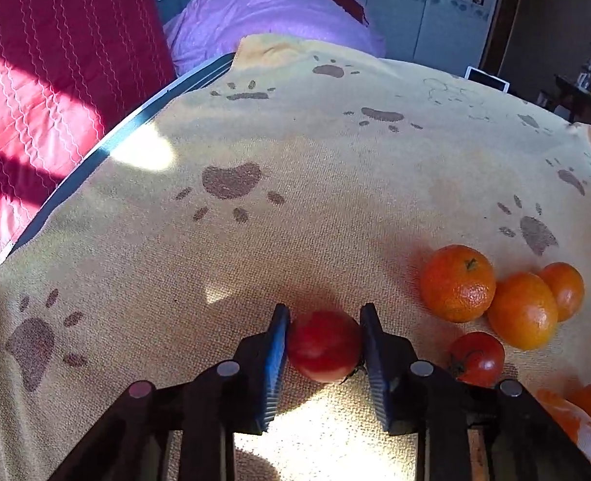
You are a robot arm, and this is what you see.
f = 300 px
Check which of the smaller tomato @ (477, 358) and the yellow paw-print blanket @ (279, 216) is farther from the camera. yellow paw-print blanket
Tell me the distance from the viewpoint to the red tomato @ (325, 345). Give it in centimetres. 10.0
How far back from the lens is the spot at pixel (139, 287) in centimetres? 14.4
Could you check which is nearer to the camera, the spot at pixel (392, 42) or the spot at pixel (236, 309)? spot at pixel (236, 309)
